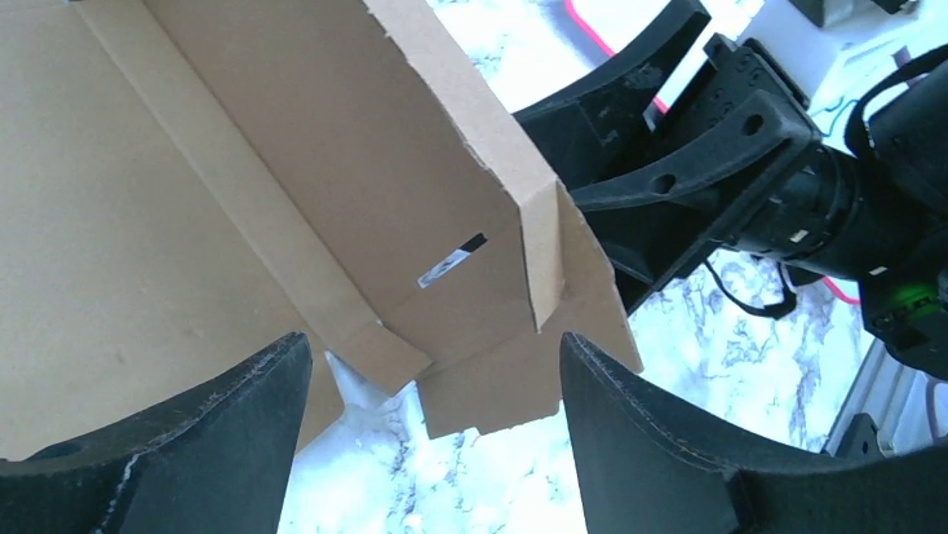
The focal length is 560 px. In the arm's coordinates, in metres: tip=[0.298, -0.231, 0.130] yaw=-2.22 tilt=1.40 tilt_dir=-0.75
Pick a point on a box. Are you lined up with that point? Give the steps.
Box: pixel (224, 163)
Where the gripper would land if lowered straight down: (293, 430)
Error right in the image ≈ -0.052 m
Error up in the image ≈ 0.116 m
Image right, in the arm's axes = (cos(yaw), sin(yaw)) = (cos(-2.22), sin(-2.22)) = (-0.605, -0.797)
Image up, in the arm's axes = (-sin(yaw), cos(yaw)) = (0.797, -0.605)
Move = error right × image right + error up × image up = -0.052 × (-0.605, -0.797) + 0.116 × (0.797, -0.605) = (0.124, -0.029) m
New position = tip + move = (0.298, -0.231) + (0.124, -0.029) = (0.422, -0.260) m
Length of the move = √(0.124² + (-0.029)²) = 0.127 m
Lined up (within 0.02 m)? 0.127 ≥ 0.02, so no
